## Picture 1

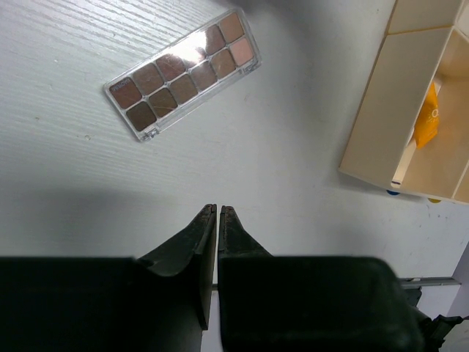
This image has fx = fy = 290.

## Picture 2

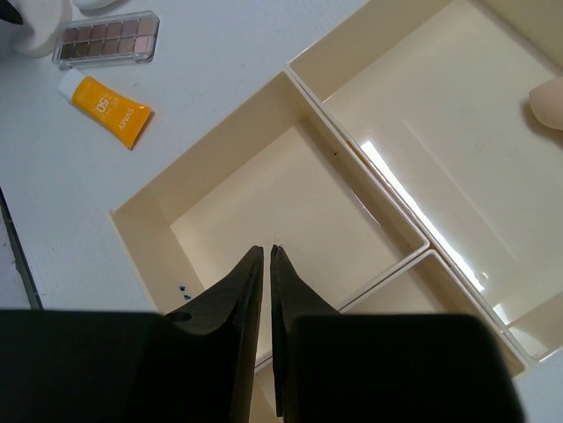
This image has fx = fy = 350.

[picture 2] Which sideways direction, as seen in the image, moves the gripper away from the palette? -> right
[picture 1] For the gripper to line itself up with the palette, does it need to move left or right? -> left
